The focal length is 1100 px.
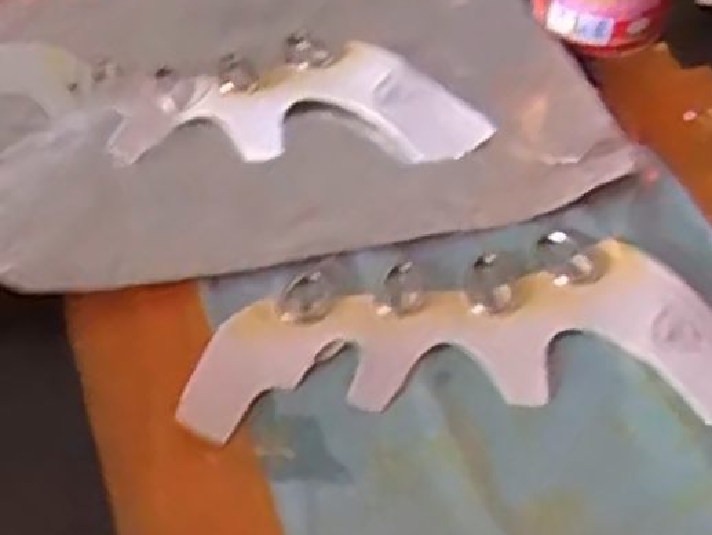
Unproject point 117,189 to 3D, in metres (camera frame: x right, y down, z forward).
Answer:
(-0.102, -0.033, 0.477)

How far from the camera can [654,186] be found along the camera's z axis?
46.9cm

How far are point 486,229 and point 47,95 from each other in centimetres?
20.2

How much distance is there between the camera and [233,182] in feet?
1.56

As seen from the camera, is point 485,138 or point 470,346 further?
point 485,138

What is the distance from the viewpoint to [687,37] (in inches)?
21.45

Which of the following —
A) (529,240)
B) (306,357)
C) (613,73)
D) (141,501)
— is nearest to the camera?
(141,501)

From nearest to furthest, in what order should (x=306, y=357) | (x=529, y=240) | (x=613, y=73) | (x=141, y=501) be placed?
(x=141, y=501)
(x=306, y=357)
(x=529, y=240)
(x=613, y=73)

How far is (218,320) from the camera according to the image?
424 millimetres

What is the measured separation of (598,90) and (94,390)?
0.879 ft

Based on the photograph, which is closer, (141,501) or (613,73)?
(141,501)

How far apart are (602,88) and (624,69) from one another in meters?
0.02

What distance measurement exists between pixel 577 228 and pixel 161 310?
0.574ft

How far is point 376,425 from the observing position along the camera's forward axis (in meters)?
0.39

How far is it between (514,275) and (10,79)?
9.20 inches

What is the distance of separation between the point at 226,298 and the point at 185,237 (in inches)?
1.51

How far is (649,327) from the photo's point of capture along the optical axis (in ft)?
1.36

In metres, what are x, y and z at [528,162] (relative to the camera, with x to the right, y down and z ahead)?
(0.078, -0.048, 0.498)

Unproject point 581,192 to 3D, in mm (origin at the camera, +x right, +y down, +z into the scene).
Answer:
(97, -32, 470)

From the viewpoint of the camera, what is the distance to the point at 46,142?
1.625 ft

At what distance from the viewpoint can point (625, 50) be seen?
21.00 inches

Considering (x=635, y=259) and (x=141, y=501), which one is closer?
(x=141, y=501)

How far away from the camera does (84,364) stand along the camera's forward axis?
1.342 ft
